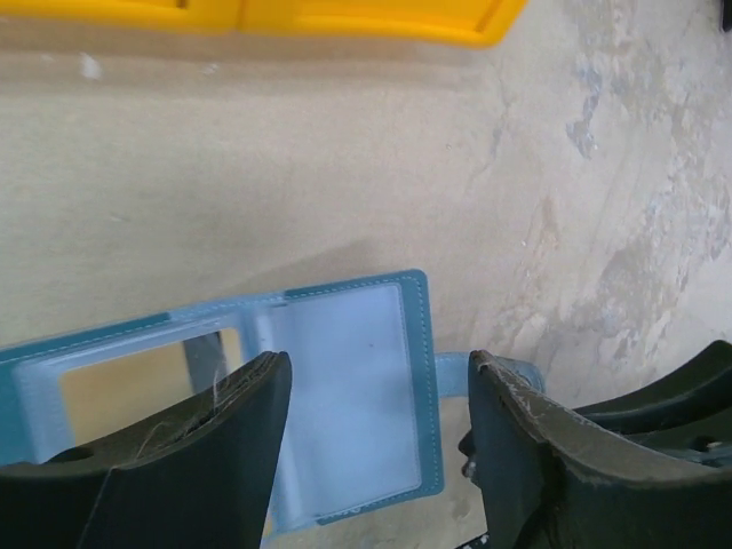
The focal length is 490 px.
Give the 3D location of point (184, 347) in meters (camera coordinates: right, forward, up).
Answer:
(-0.062, 0.173, -0.025)

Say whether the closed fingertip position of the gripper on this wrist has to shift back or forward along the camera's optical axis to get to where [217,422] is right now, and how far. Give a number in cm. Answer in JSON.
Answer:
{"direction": "back", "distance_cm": 5.8}

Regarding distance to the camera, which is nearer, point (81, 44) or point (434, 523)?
point (81, 44)

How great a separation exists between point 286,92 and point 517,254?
0.161 metres

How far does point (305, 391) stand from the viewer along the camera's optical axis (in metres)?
0.199

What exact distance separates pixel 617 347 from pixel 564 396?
0.070 metres

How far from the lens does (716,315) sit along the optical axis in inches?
18.61

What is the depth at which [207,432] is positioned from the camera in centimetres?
8.6

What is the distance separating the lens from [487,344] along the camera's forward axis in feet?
0.906

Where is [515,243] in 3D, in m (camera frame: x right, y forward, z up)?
(0.087, 0.281, 0.018)

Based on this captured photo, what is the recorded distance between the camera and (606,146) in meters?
0.326

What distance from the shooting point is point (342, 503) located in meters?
0.211

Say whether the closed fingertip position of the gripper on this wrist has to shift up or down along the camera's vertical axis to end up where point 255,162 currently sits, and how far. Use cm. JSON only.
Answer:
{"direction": "up", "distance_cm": 6.9}

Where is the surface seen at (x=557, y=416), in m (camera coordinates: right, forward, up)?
(0.036, 0.089, -0.027)

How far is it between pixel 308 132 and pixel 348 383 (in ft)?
0.341

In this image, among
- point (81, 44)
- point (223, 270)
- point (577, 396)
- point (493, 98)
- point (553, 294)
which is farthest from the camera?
point (577, 396)

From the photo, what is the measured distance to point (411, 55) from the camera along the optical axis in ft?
0.741

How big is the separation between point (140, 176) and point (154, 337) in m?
0.054

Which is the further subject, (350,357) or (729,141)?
(729,141)

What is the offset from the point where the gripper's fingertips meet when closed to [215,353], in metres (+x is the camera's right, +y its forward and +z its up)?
(-0.057, 0.030, -0.002)

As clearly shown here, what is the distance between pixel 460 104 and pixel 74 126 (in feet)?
0.552

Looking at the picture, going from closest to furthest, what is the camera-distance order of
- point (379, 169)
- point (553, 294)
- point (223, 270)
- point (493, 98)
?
point (223, 270), point (379, 169), point (493, 98), point (553, 294)

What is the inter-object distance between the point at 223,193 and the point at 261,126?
3.0cm

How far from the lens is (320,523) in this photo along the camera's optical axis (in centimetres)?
20.8

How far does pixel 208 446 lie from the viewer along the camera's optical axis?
8.6 cm

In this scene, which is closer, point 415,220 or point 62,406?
point 62,406

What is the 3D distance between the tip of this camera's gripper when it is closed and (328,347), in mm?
54
